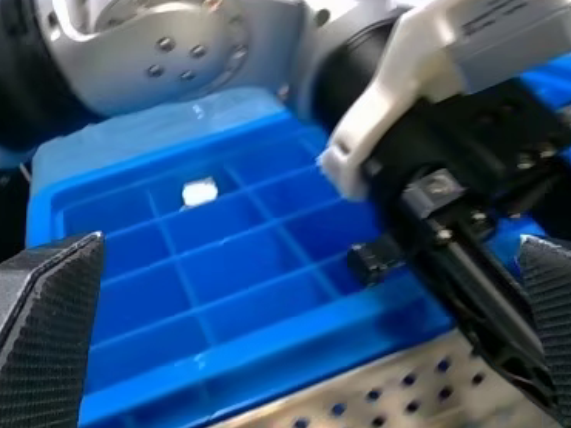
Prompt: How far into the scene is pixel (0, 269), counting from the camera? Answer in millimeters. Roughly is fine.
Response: About 79 mm from the camera.

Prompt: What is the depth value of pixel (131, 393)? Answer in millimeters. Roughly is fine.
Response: It's 198 mm away.

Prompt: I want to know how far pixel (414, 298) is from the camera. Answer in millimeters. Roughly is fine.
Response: Pixel (414, 298) sits about 218 mm away.

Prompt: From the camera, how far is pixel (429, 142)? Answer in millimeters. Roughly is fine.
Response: That's 178 mm.

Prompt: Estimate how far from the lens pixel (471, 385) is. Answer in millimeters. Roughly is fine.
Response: I'd say 238 mm.

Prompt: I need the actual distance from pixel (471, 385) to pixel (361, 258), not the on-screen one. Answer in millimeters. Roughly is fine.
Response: My estimate is 68 mm.

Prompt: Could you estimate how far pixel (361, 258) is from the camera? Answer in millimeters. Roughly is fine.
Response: It's roughly 223 mm from the lens.

